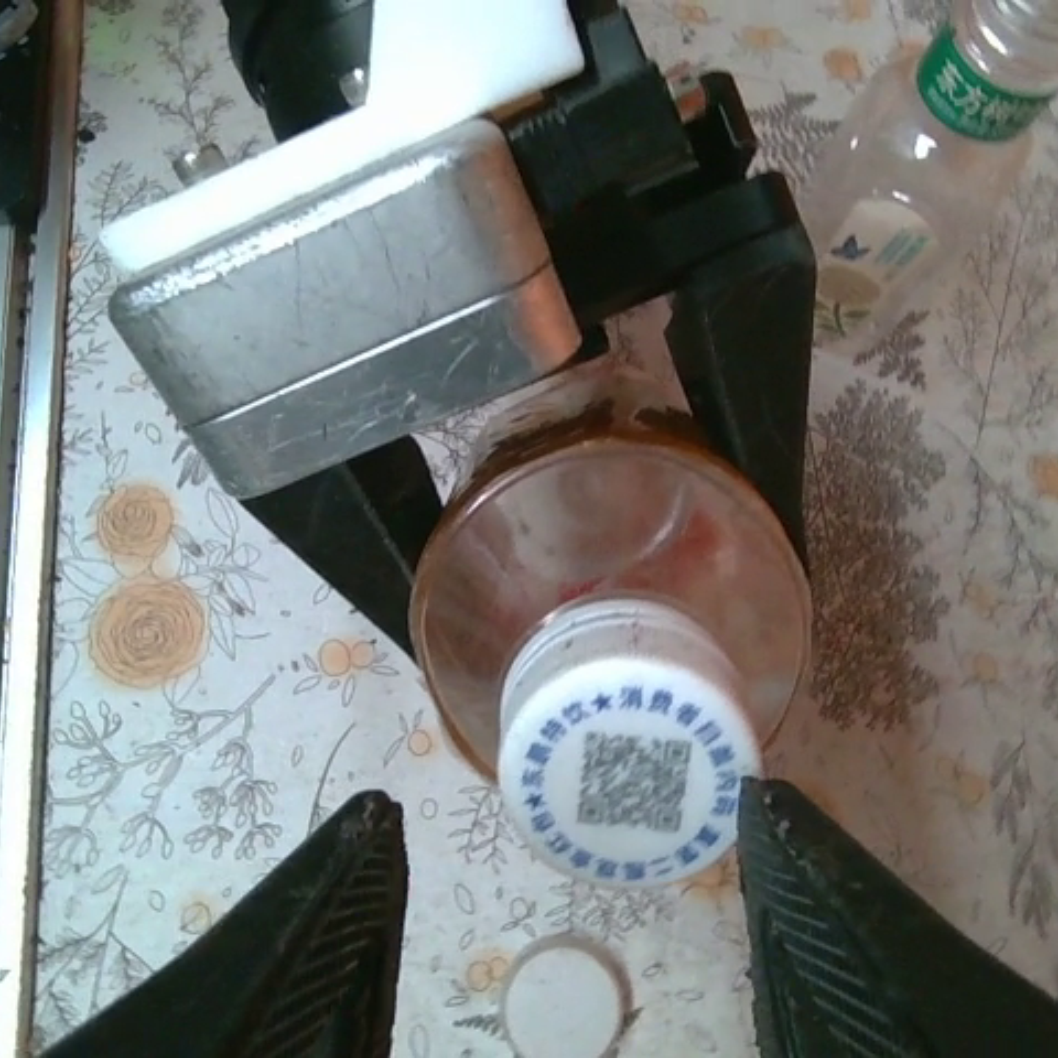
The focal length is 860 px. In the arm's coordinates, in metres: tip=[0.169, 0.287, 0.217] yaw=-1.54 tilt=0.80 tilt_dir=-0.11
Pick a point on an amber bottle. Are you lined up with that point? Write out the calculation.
Amber bottle: at (605, 563)
Spot straight below the gripper: (568, 824)
Gap right in the image ≈ 0.009 m
Gap up in the image ≈ 0.038 m
Image right, in the arm's axes = (cos(yaw), sin(yaw)) = (cos(-1.54), sin(-1.54)) = (0.031, -1.000)
Image up, in the arm's axes = (-sin(yaw), cos(yaw)) = (1.000, 0.031)
Move = gap right · image right + gap up · image up = 0.009 · (0.031, -1.000) + 0.038 · (1.000, 0.031) = (0.038, -0.008) m
Target = tip + move = (0.169, 0.287) + (0.038, -0.008) = (0.207, 0.279) m
Distance to move = √(0.038² + (-0.008)²) = 0.039 m
Lined up (within 0.02 m)? 0.039 ≥ 0.02, so no
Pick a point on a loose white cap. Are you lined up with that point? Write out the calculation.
Loose white cap: at (560, 999)
Spot straight below the gripper: (568, 824)
Gap right in the image ≈ 0.028 m
Gap up in the image ≈ -0.055 m
Image right, in the arm's axes = (cos(yaw), sin(yaw)) = (cos(-1.54), sin(-1.54)) = (0.031, -1.000)
Image up, in the arm's axes = (-sin(yaw), cos(yaw)) = (1.000, 0.031)
Move = gap right · image right + gap up · image up = 0.028 · (0.031, -1.000) + (-0.055) · (1.000, 0.031) = (-0.054, -0.030) m
Target = tip + move = (0.169, 0.287) + (-0.054, -0.030) = (0.115, 0.257) m
Distance to move = √((-0.054)² + (-0.030)²) = 0.062 m
Lined up (within 0.02 m)? 0.062 ≥ 0.02, so no
